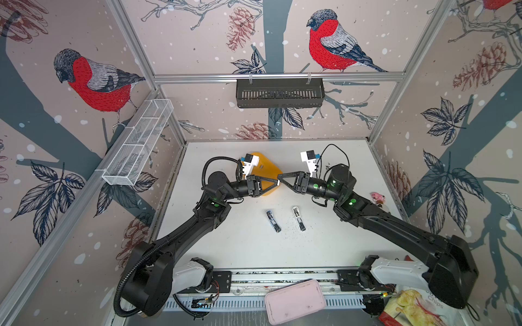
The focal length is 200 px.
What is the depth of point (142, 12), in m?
0.76
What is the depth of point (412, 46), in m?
0.86
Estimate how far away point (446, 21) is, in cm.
74.9
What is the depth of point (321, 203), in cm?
63.1
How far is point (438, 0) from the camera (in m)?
0.74
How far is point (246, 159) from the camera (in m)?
0.68
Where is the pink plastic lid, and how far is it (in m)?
(284, 305), 0.681 m
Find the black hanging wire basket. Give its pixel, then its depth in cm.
(263, 93), 108.1 cm
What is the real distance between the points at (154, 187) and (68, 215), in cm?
45.2
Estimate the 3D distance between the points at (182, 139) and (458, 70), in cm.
132.4
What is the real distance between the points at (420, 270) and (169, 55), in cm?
117.3
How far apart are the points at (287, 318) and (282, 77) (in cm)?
98.3
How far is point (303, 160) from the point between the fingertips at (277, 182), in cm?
11.3
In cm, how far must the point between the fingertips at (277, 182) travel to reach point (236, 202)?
15.5
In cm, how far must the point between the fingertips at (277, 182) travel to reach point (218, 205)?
20.7
